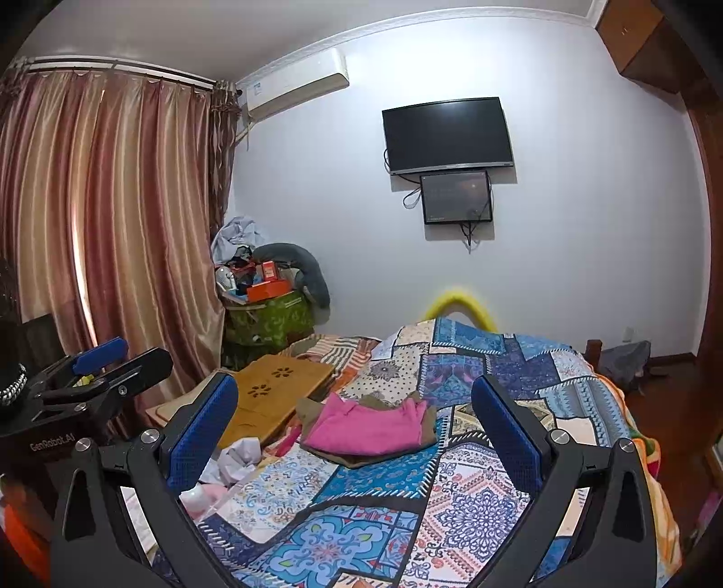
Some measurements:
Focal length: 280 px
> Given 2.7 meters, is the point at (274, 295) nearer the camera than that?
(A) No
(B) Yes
(B) Yes
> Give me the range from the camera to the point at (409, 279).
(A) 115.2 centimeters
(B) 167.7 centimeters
(B) 167.7 centimeters
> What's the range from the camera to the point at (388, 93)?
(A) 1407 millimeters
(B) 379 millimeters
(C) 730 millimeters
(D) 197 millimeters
(A) 1407 millimeters
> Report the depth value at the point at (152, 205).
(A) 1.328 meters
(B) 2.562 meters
(A) 1.328 meters
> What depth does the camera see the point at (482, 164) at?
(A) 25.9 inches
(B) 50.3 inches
(B) 50.3 inches
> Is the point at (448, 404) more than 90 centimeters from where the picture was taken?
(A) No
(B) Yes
(A) No
